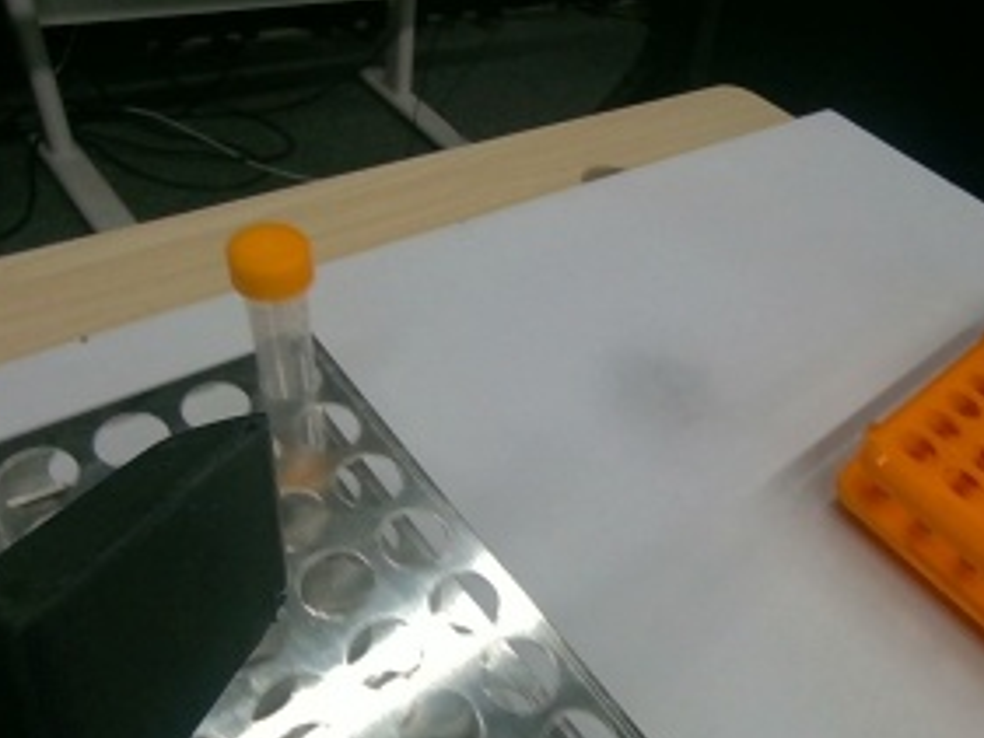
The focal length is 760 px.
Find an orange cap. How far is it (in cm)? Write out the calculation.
Location: (267, 253)
Opposite edges: (229, 262), (313, 262)
Span in the image = 313 − 229 = 84 px
True span ≈ 2.1 cm
Distance = focal length × true span ÷ span in the image = 760 × 2.1 ÷ 84 = 19.0 cm
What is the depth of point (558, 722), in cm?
18.2
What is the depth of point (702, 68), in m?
1.46
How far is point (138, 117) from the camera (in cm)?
157.1
